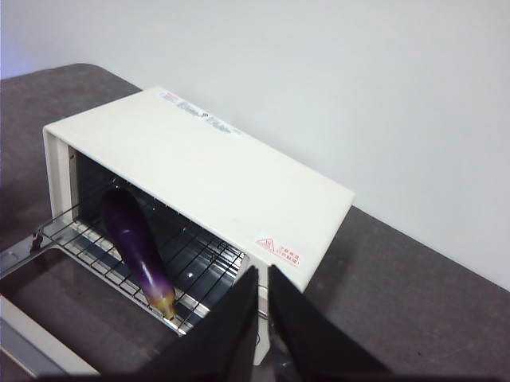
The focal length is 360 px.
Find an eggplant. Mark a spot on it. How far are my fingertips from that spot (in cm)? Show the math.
Where the fingertips would meet: at (264, 276), depth ≈ 12.3 cm
Eggplant: at (136, 242), depth ≈ 44.0 cm
Ahead = object depth − fingertip depth = 44.0 − 12.3 = 31.7 cm
Right of the fingertips ≈ -15.3 cm
Down from the fingertips ≈ 3.5 cm
Straight-line distance = √(ahead² + right² + down²) = √(31.7² + (-15.3)² + 3.5²) = 35.4 cm
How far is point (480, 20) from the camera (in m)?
0.572
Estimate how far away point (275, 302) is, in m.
0.092
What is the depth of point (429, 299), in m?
0.685
